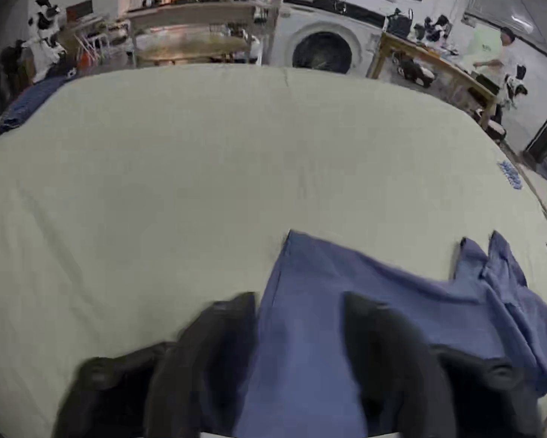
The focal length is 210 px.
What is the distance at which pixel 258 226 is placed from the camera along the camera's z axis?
22.7 centimetres

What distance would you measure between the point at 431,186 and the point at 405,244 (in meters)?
0.159

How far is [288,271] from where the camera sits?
0.204 m

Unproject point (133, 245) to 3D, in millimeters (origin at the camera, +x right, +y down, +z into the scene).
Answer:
(-146, 30, 193)

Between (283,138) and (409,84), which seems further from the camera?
(409,84)

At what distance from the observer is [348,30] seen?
30.47 inches

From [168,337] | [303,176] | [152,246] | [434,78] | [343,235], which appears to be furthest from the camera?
[434,78]

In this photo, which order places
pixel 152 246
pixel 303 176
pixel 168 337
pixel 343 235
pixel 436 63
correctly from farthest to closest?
1. pixel 436 63
2. pixel 303 176
3. pixel 343 235
4. pixel 152 246
5. pixel 168 337

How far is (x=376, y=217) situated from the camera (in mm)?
253

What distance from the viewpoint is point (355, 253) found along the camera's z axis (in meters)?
0.222

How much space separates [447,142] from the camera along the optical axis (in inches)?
16.62

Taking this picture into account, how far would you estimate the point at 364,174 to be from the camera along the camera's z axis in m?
0.296

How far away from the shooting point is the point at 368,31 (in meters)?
0.766

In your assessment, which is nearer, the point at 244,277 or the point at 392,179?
the point at 244,277

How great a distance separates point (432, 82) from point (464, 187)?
4.661 metres

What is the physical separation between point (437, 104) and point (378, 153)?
664 millimetres

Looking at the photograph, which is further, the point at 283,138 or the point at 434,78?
the point at 434,78

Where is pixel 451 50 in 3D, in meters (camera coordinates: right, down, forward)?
(3.233, -3.073, 2.095)

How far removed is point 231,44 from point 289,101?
1193mm

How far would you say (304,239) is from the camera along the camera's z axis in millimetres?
225

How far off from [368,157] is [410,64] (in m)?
4.271

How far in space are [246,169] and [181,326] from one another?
0.197 m

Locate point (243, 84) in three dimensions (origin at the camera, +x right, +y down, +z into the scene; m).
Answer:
(-0.075, -0.304, 0.422)
